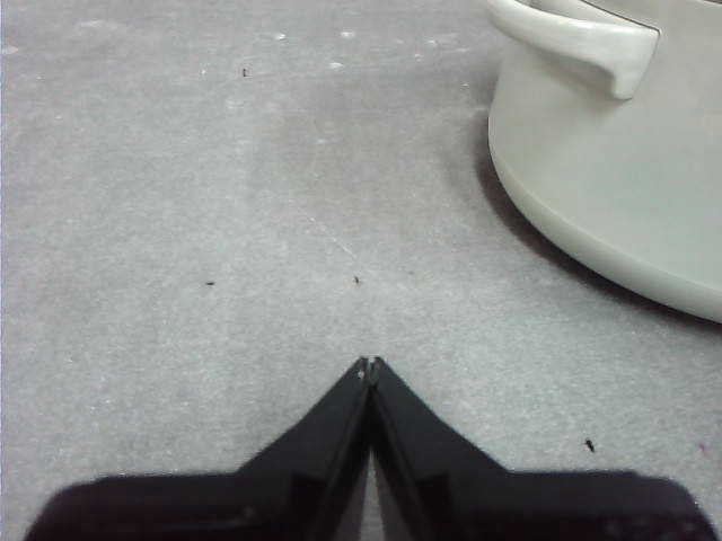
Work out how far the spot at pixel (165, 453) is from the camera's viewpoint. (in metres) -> Around 0.190 m.
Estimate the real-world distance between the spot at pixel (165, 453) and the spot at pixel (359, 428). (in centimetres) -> Around 11.8 cm.
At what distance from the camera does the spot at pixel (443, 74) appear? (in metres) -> Around 0.427 m.
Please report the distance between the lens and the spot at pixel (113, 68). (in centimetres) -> Around 42.7 cm.
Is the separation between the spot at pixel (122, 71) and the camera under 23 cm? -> No.
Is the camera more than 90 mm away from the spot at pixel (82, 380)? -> Yes.
